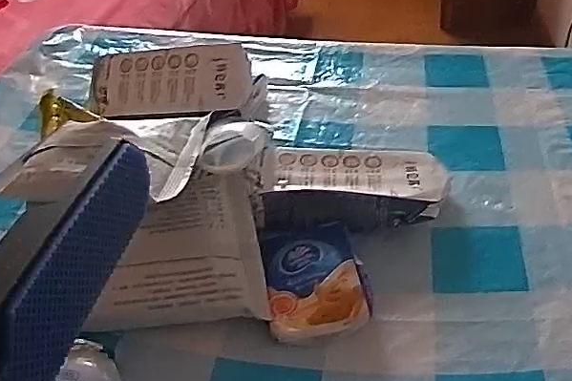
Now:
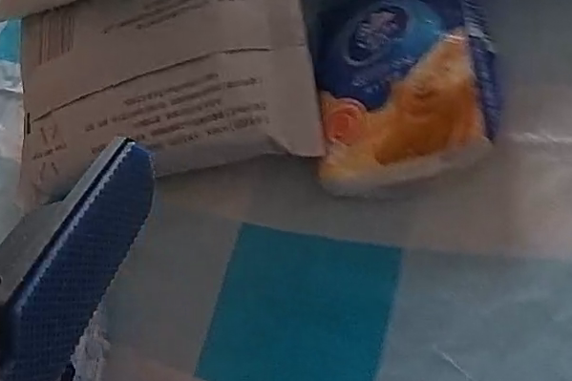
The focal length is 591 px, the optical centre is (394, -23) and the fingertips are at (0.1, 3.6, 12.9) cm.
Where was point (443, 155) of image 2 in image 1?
[345, 322]
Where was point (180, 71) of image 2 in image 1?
[185, 263]
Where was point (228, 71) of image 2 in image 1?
[219, 267]
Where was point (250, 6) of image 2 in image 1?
[227, 232]
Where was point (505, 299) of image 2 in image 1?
out of view
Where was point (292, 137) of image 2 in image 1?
[257, 308]
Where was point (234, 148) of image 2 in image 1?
[220, 311]
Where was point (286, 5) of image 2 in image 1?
[249, 235]
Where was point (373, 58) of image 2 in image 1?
[299, 271]
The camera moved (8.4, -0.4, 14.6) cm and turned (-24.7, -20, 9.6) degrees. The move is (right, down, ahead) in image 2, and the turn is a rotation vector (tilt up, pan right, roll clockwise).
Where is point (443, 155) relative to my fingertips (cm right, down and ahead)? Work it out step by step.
Same point in image 1: (345, 322)
Lens distortion: noticeable, but triangulation still works here
With the camera's turn undone = (345, 322) rotated by (24.7, 20, -9.6) degrees = (583, 28)
Parallax in x = 583 - 443 = 140 px
Pixels from centre = 583 - 394 = 189 px
Depth = (focal length * move right - pixels from centre * move ahead) / parallax = (591 * 8.4 - 189 * 14.6) / 140 = (4964.4 - 2759.4) / 140 = 2205 / 140 = 15.8 cm
Right of the camera ≈ 1.4 cm
Down from the camera ≈ 4.9 cm
Offset = (right, down, depth) - fingertips = (1.4, 4.9, 15.8) - (0.1, 3.6, 12.9) = (1.3, 1.3, 2.9) cm
Is that point where the fingertips would close? no
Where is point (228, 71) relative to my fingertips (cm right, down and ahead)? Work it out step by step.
Same point in image 1: (219, 267)
Lens distortion: too large to triangulate
Depth by eye ≈ 18.6 cm
Right of the camera ≈ -5.4 cm
Down from the camera ≈ 3.1 cm
Offset = (right, down, depth) - fingertips = (-5.4, 3.1, 18.6) - (0.1, 3.6, 12.9) = (-5.5, -0.5, 5.7) cm
Is that point where the fingertips would close? no
